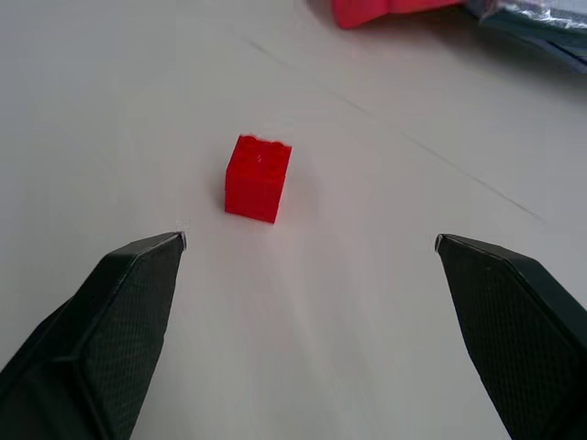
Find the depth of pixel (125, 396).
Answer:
0.065 meters.
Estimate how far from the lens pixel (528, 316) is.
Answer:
0.064 meters.
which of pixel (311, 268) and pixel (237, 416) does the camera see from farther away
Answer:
Pixel (311, 268).
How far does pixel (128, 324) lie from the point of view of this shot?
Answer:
0.067 meters.
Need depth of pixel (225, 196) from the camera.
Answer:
0.208 meters.
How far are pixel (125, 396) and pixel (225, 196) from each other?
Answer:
0.150 meters.
